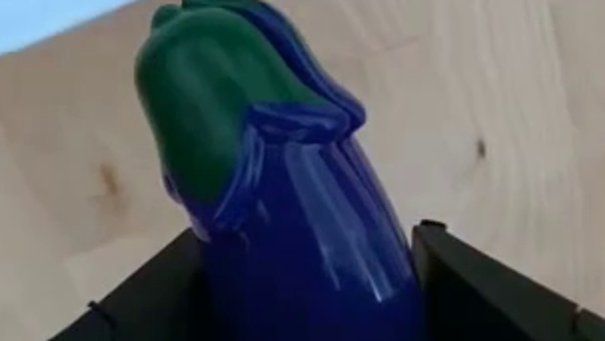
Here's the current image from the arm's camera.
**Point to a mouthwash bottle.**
This photo doesn't show any mouthwash bottle.

**Estimate the true distance between the spot at (116,230) and the spot at (268,134). (in metres)**
It comes to 0.152 meters.

**I'd like the distance from the camera to the spot at (90,44). (in metres)**
Maybe 0.198 meters.

